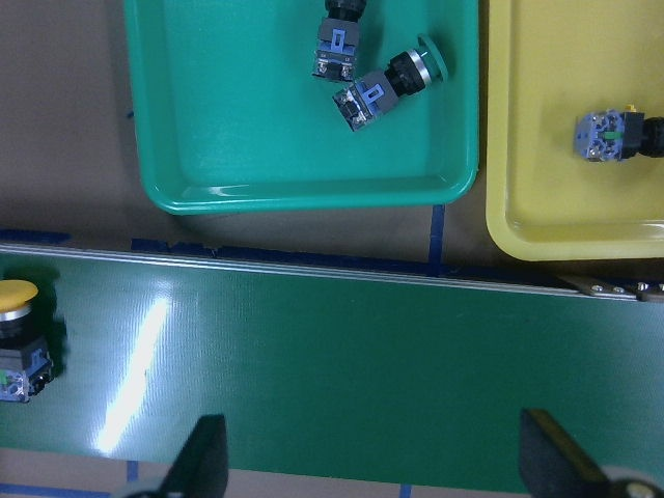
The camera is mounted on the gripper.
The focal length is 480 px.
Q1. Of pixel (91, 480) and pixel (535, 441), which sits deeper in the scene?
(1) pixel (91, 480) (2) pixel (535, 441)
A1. 1

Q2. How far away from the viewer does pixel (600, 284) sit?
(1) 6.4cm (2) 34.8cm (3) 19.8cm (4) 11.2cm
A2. 2

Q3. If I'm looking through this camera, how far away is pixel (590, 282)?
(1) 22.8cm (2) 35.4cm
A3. 2

